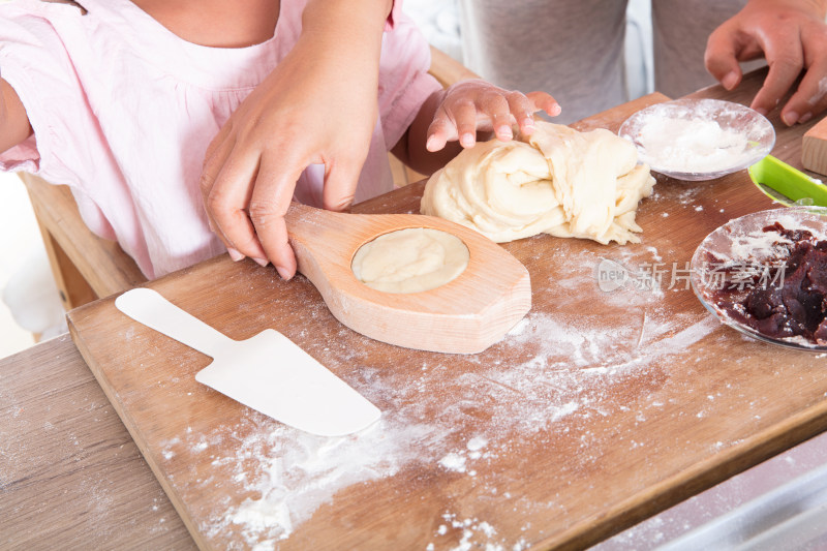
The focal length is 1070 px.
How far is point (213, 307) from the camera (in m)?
0.821
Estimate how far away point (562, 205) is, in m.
0.828
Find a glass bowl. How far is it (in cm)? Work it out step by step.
Pixel: (698, 136)
Edge pixels: (617, 132), (774, 139)
Size in the image = sqrt((774 - 617)**2 + (139 - 132)**2) = 157 px
Physical size ~ 13.1 cm
Distance = focal length * physical size / size in the image = 1070 * 13.1 / 157 = 89.3 cm
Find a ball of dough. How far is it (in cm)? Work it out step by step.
Pixel: (545, 187)
Edge pixels: (425, 189), (652, 183)
Size in the image = sqrt((652 - 425)**2 + (189 - 183)**2) = 227 px
Physical size ~ 17.7 cm
Distance = focal length * physical size / size in the image = 1070 * 17.7 / 227 = 83.4 cm
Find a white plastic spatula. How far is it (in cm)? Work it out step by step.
Pixel: (259, 369)
Edge pixels: (119, 297), (367, 425)
Size in the image = sqrt((367 - 119)**2 + (425 - 297)**2) = 279 px
Physical size ~ 19.5 cm
Distance = focal length * physical size / size in the image = 1070 * 19.5 / 279 = 74.8 cm
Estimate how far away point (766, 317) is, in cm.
73.9
